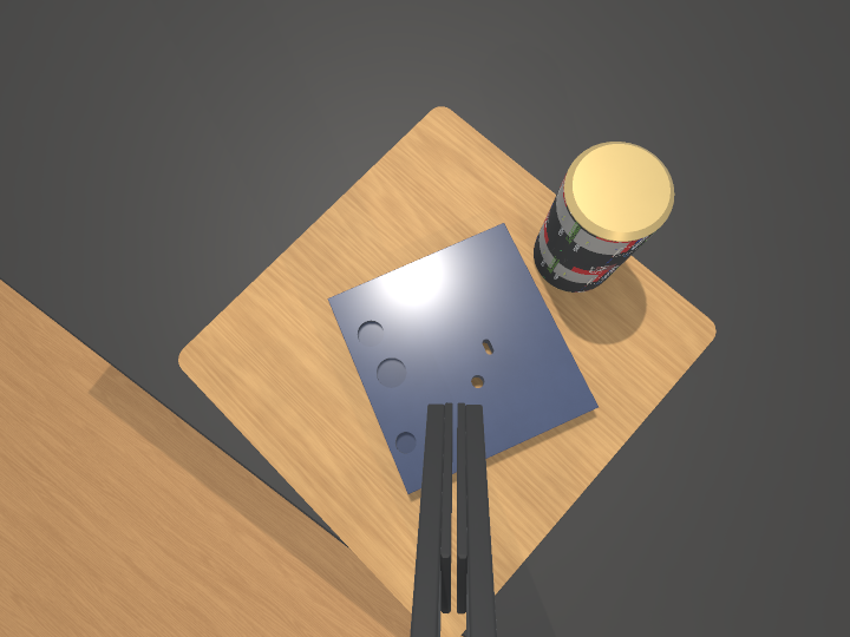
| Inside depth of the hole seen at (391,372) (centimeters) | 0.4 |
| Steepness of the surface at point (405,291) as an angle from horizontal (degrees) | 0 |
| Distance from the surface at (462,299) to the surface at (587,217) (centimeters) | 12.9 |
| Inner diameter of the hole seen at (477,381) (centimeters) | 1.0 |
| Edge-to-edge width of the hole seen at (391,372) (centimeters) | 2.3 |
